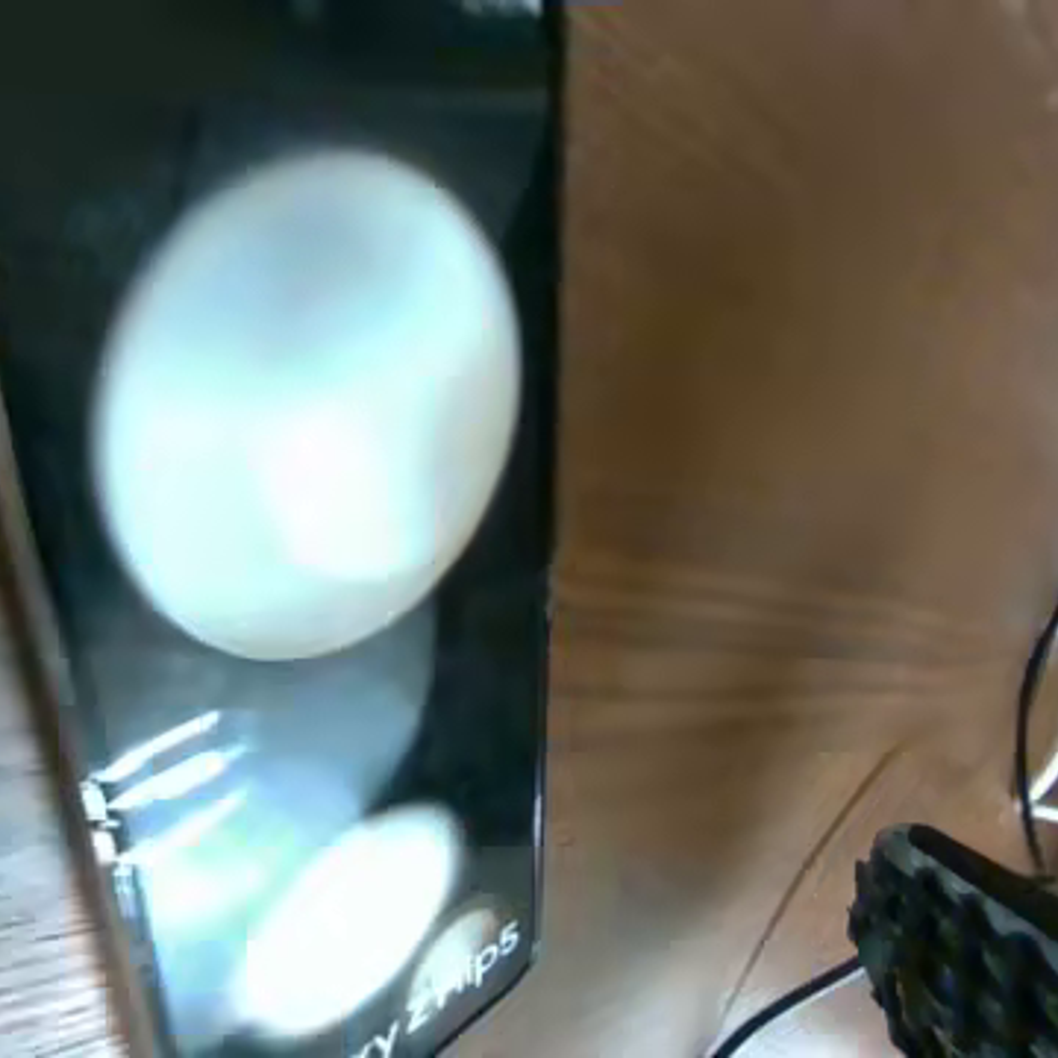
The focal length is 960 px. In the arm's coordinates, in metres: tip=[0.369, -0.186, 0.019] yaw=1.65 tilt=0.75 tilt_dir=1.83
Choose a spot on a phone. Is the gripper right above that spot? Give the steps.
Phone: at (236, 180)
Where the gripper would land: (271, 753)
Gap right in the picture ~ -0.002 m
Gap up in the picture ~ 0.064 m
Picture right, in the arm's axes = (cos(yaw), sin(yaw)) = (cos(1.65), sin(1.65)) = (-0.079, 0.997)
Picture up, in the arm's axes = (-sin(yaw), cos(yaw)) = (-0.997, -0.079)
Move = gap right * picture right + gap up * picture up = -0.002 * (-0.079, 0.997) + 0.064 * (-0.997, -0.079) = (-0.064, -0.007) m
Target = tip + move = (0.369, -0.186) + (-0.064, -0.007) = (0.305, -0.193) m
Length of the move = sqrt((-0.064)**2 + (-0.007)**2) = 0.064 m
Lined up (within 0.02 m)? 0.064 >= 0.02, so no
